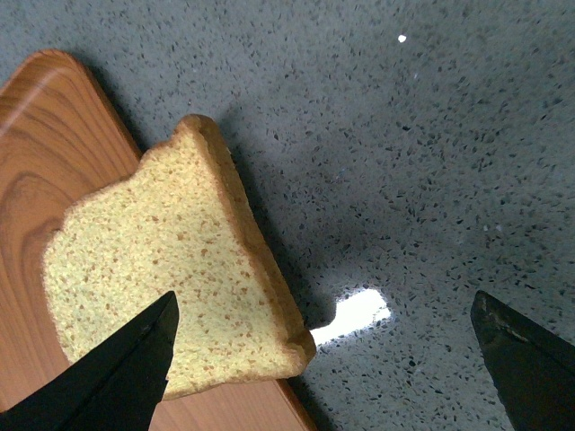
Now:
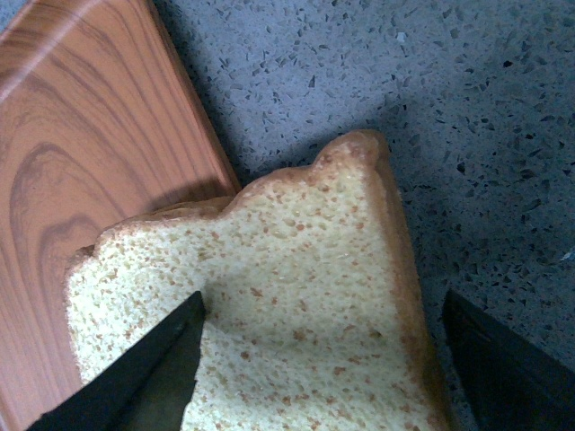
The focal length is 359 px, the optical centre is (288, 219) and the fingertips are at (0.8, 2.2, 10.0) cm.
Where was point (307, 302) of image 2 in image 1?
[181, 215]
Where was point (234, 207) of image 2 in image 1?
[137, 170]
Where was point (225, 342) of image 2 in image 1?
[143, 258]
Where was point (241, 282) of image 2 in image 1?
[146, 215]
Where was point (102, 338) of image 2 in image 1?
[70, 290]
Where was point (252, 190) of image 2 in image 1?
[143, 158]
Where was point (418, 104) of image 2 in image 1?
[247, 105]
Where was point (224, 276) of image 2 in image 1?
[137, 214]
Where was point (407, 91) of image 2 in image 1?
[240, 98]
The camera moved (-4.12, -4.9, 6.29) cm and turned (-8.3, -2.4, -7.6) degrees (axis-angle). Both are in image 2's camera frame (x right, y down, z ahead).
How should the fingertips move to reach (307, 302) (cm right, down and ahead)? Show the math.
Same point in image 1: (181, 215)
Lens distortion: small
With the camera's turn undone = (181, 215) rotated by (8.3, 2.4, 7.6) degrees = (201, 150)
Parallax in y = 150 - 302 = -152 px
Pixels from centre = 150 - 219 = -69 px
Depth = (focal length · move down - pixels from centre · move ahead) / parallax = (359 · (-4.9) - (-69) · 6.29) / (-152) = (-1759.1 - (-434.01)) / (-152) = -1325.09 / (-152) = 8.7 cm
Right of the camera = (x - centre x) · depth / focal length = (307 - 288) · 8.7 / 359 = 0.5 cm
Down from the camera = (y - centre y) · depth / focal length = (302 - 219) · 8.7 / 359 = 2.0 cm
Offset = (right, down, depth) - fingertips = (0.5, 2.0, 8.7) - (0.8, 2.2, 10.0) = (-0.3, -0.2, -1.3) cm
If I closed now, would that point be between the fingertips? yes
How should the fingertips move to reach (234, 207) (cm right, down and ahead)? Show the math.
Same point in image 1: (137, 170)
Lens distortion: small
With the camera's turn undone = (137, 170) rotated by (8.3, 2.4, 7.6) degrees = (161, 98)
Parallax in y = 98 - 207 = -109 px
Pixels from centre = 98 - 219 = -121 px
Depth = (focal length · move down - pixels from centre · move ahead) / parallax = (359 · (-4.9) - (-121) · 6.29) / (-109) = (-1759.1 - (-761.09)) / (-109) = -998.01 / (-109) = 9.2 cm
Right of the camera = (x - centre x) · depth / focal length = (234 - 288) · 9.2 / 359 = -1.4 cm
Down from the camera = (y - centre y) · depth / focal length = (207 - 219) · 9.2 / 359 = -0.3 cm
Offset = (right, down, depth) - fingertips = (-1.4, -0.3, 9.2) - (0.8, 2.2, 10.0) = (-2.2, -2.5, -0.8) cm
If I closed now, would that point be between the fingertips? no
